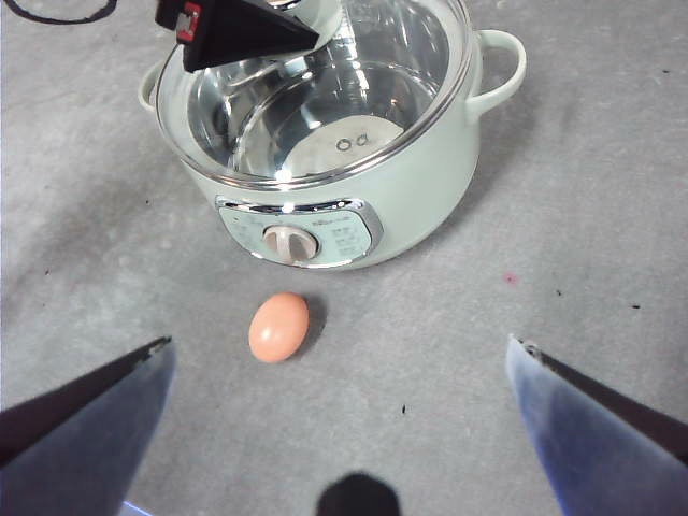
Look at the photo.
In the left-right direction, the pot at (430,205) is displaced from the claw by 0.06m to the right.
In the left-right direction, the egg is displaced from the claw by 0.06m to the left.
Measured along the approach axis, the fingertips are short of the pot by 0.24m.
The approach depth from the fingertips to the egg is about 0.21m.
